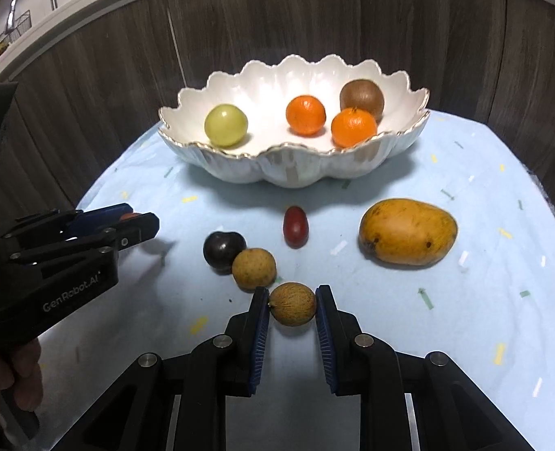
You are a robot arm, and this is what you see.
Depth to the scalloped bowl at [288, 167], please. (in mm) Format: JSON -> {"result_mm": 158}
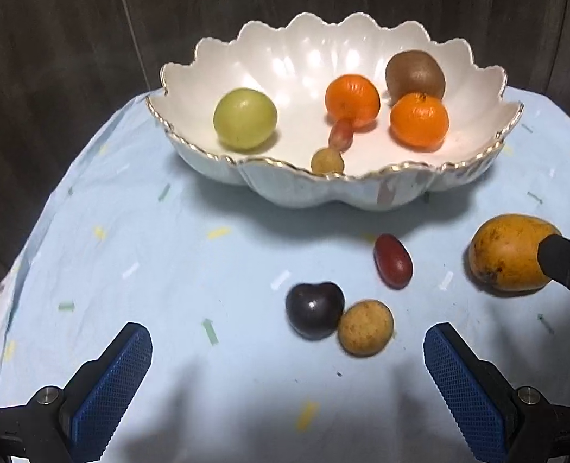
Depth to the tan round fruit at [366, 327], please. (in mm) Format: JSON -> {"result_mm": 143}
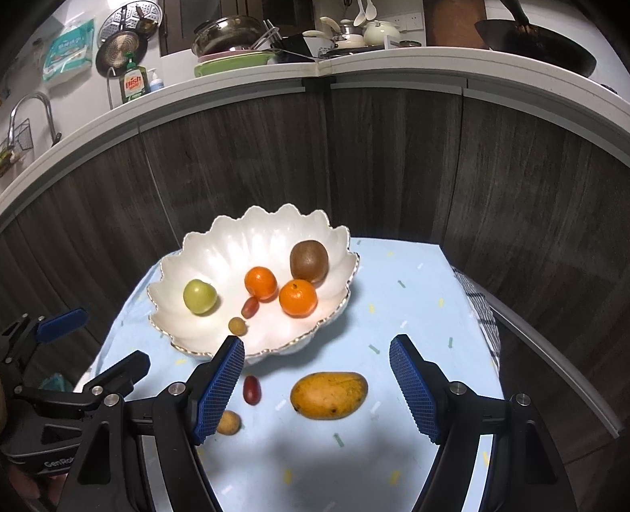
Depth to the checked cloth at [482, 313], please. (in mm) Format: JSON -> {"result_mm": 277}
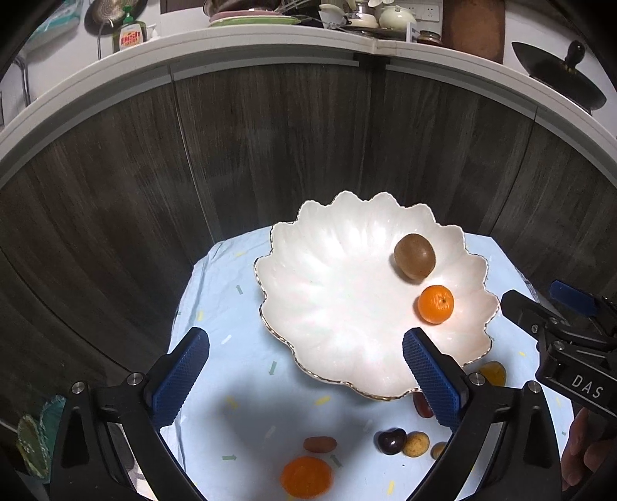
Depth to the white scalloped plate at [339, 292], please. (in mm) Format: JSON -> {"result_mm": 298}
